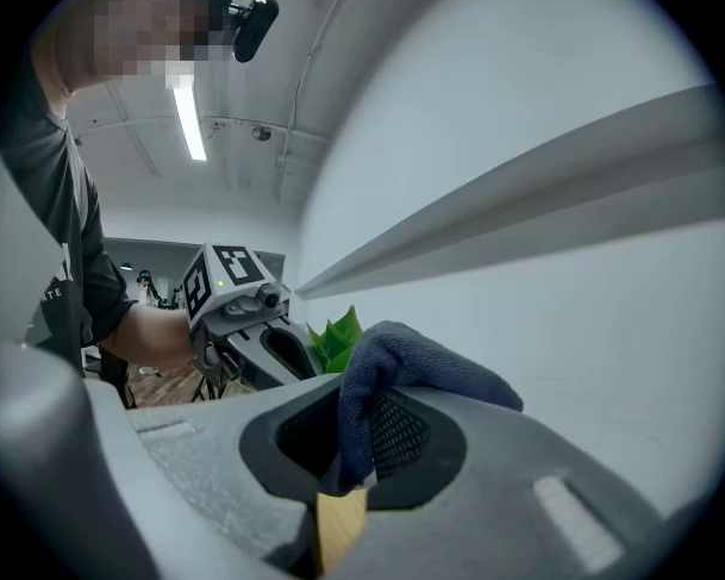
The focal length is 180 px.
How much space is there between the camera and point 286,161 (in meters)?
1.88

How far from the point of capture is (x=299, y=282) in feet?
7.11

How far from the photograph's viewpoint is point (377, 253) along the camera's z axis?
0.84m

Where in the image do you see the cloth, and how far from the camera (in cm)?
[399, 368], 8.4 cm

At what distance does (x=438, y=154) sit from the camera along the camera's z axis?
1.288ft

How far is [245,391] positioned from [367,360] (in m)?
2.88

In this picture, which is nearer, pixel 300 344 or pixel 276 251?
pixel 300 344

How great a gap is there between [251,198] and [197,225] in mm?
988

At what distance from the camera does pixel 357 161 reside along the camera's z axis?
876 mm

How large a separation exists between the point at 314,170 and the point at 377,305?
214.4 centimetres

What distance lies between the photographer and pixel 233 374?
159 mm

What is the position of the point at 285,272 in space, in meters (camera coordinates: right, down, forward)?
(-1.227, -0.282, 2.717)

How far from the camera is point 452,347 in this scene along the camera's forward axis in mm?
521

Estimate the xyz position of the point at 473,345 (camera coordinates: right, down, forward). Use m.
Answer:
(0.319, 0.162, 0.462)

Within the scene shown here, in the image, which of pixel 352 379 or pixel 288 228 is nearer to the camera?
pixel 352 379

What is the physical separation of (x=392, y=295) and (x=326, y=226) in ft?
2.62

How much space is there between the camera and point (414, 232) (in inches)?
23.81
